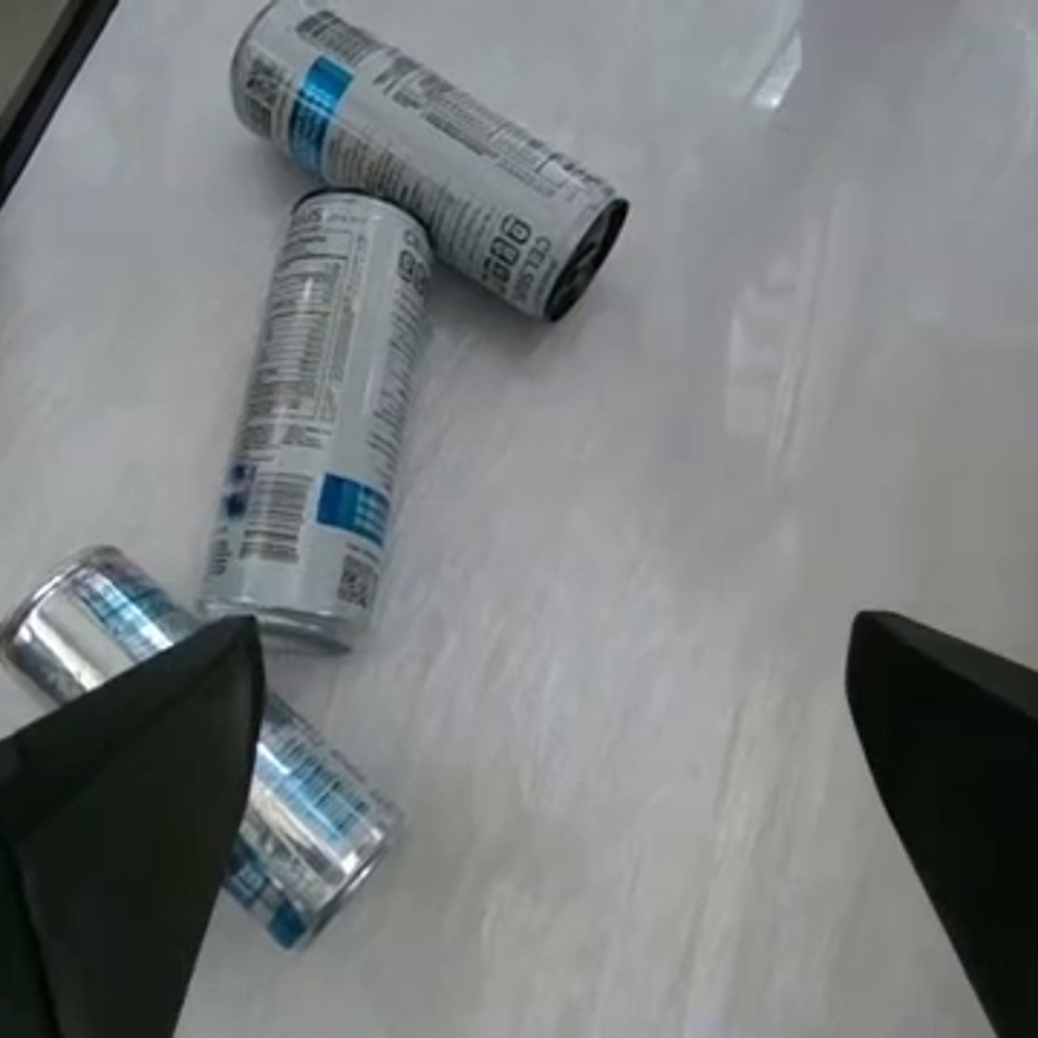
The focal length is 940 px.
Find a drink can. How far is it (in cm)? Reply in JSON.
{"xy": [309, 491], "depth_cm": 29.9}
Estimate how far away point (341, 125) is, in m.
0.352
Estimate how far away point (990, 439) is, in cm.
37.1
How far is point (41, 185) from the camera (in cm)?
39.3
